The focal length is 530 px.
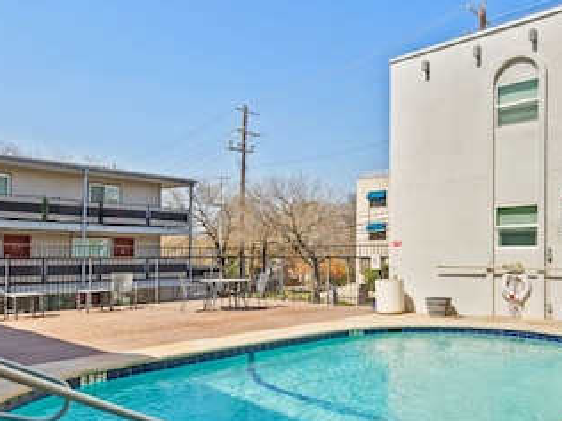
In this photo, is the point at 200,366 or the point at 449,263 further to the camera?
the point at 449,263

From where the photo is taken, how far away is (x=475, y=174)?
10.6m

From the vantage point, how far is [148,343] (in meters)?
7.80

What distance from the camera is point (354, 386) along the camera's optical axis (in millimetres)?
6036

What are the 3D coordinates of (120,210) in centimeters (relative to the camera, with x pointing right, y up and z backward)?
(-625, -13, -2204)

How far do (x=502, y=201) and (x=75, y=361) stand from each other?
8004mm

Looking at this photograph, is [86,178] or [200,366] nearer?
[200,366]

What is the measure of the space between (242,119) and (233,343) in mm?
22601

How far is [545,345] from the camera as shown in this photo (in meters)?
7.59

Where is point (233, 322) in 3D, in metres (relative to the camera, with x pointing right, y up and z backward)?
(-0.88, -2.20, -10.22)

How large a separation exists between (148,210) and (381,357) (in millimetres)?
16903

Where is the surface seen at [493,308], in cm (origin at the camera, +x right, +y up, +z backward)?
(424, -194, -995)

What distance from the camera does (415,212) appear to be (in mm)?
11497

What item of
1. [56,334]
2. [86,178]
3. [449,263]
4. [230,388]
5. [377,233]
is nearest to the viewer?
[230,388]

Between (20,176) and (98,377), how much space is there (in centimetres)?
1645

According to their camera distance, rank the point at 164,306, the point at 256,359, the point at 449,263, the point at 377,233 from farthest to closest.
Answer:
the point at 377,233
the point at 164,306
the point at 449,263
the point at 256,359

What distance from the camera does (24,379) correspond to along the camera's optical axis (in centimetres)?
195

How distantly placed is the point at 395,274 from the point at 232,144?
61.7ft

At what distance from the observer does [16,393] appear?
15.9ft

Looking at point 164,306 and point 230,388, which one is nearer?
point 230,388

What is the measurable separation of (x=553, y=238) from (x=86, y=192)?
1614 cm

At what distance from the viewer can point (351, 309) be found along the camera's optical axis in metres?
12.0

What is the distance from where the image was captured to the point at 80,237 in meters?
21.2
